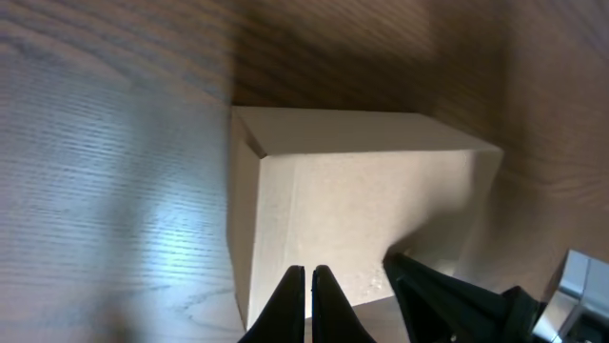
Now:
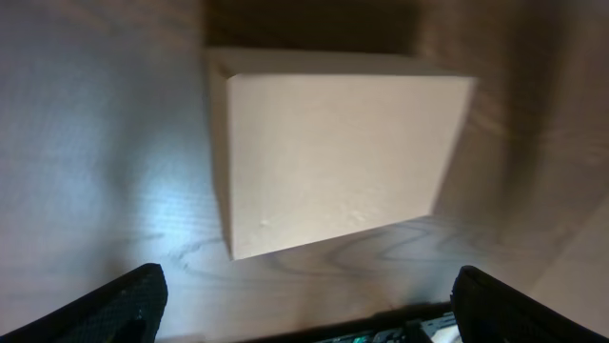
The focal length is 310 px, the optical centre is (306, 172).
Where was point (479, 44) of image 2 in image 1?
[502, 99]
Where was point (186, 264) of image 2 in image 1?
[190, 315]
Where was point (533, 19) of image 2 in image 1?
[556, 75]
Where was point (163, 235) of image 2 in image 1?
[169, 286]
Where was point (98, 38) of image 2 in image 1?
[120, 93]
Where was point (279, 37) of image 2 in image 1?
[303, 92]
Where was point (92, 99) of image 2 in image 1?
[108, 152]
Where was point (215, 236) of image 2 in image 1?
[223, 287]
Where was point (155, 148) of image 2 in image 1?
[168, 200]
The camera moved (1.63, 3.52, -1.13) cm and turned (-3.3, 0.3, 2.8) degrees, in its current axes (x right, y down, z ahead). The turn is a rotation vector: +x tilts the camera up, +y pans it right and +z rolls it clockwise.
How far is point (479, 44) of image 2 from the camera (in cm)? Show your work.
Same point in image 1: (502, 99)
Lens distortion: small
Corrected for the turn = (502, 99) rotated by (3.3, -0.3, -2.8) degrees = (499, 71)
Disparity in y = 71 − 44 = 27 px
Pixels from centre = 71 − 172 = -101 px
Depth = (focal length × move down − pixels from centre × move ahead) / disparity = (310 × 3.52 − (-101) × (-1.13)) / 27 = (1091.2 − 114.13) / 27 = 977.07 / 27 = 36.2 cm
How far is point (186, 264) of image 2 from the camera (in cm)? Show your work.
Same point in image 1: (190, 315)
Lens distortion: small
Corrected for the turn = (190, 315) rotated by (3.3, -0.3, -2.8) degrees = (198, 299)
Disparity in y = 299 − 264 = 35 px
Pixels from centre = 299 − 172 = 127 px
Depth = (focal length × move down − pixels from centre × move ahead) / disparity = (310 × 3.52 − 127 × (-1.13)) / 35 = (1091.2 − (-143.51)) / 35 = 1234.71 / 35 = 35.3 cm
